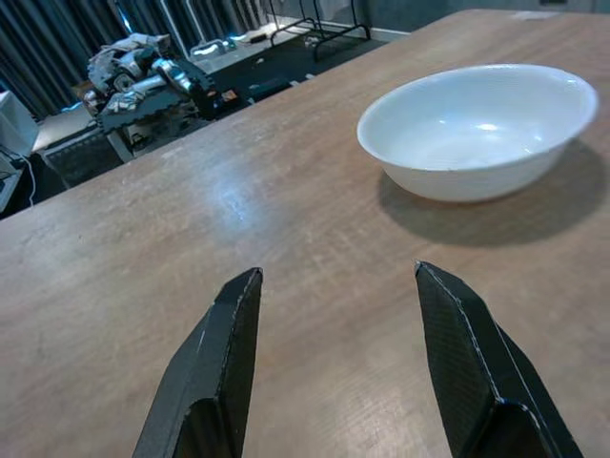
the spot at pixel (368, 399) distance to camera (cm) = 17.7
estimated depth of the spot at pixel (219, 243) (cm) = 30.6
depth of the spot at pixel (510, 237) (cm) = 22.5
distance to the spot at pixel (172, 193) minus distance to the spot at pixel (347, 210) (cm) = 11.0
depth at the spot at pixel (287, 283) (cm) = 25.0
depth to the spot at pixel (270, 141) (cm) = 42.6
distance from the spot at pixel (219, 243) to the spot at pixel (172, 193) (cm) = 12.7
